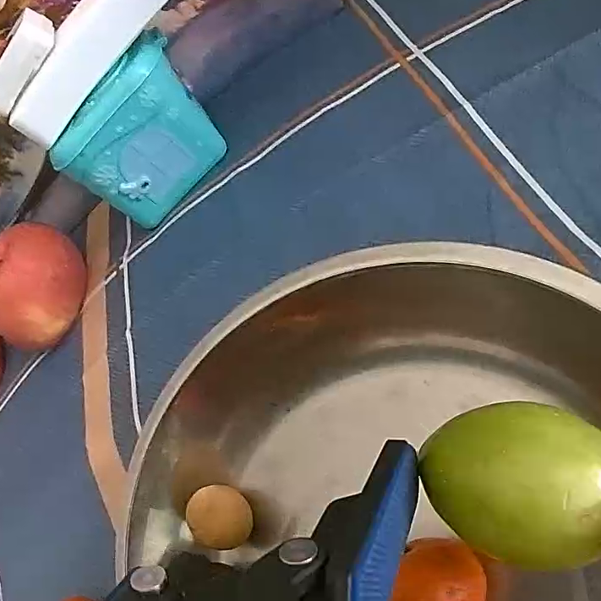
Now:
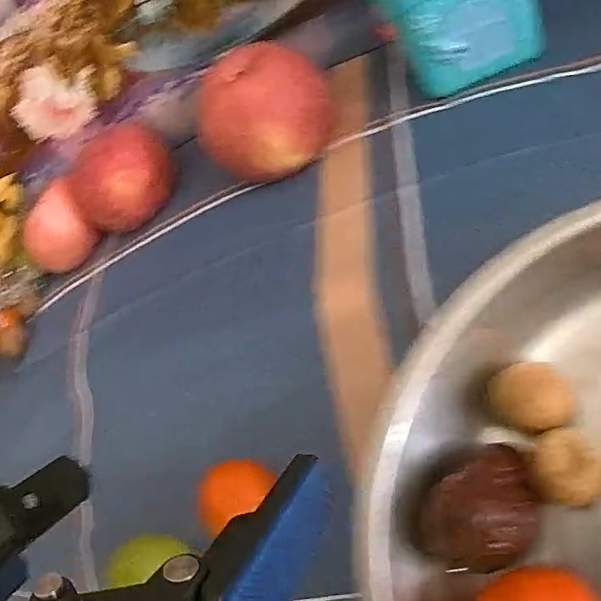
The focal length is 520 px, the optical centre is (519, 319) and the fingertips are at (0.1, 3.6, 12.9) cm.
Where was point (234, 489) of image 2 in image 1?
out of view
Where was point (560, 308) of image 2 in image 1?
[244, 423]
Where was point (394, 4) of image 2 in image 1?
[74, 169]
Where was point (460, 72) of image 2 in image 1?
[155, 201]
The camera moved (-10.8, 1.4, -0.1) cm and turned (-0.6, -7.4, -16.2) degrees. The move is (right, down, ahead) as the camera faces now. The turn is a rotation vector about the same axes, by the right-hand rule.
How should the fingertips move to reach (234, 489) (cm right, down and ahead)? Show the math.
Match in image 1: out of view, so can't triangulate
Depth by eye: about 16.3 cm
Right of the camera: about -10.5 cm
Down from the camera: about 6.3 cm
From the fingertips = (right, down, depth) - fingertips = (-10.5, 6.3, 16.3) - (0.1, 3.6, 12.9) = (-10.6, 2.7, 3.4) cm
Between the fingers? no
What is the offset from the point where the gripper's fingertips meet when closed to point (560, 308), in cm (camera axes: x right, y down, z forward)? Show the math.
Match in image 1: (244, 423)
Lens distortion: too large to triangulate
Depth by eye: about 18.3 cm
Right of the camera = (x - centre x) * depth / focal length = (560 - 519) * 18.3 / 520 = 1.4 cm
Down from the camera = (y - centre y) * depth / focal length = (308 - 319) * 18.3 / 520 = -0.4 cm
From the fingertips = (right, down, depth) - fingertips = (1.4, -0.4, 18.3) - (0.1, 3.6, 12.9) = (1.3, -4.0, 5.4) cm
Between the fingers? no
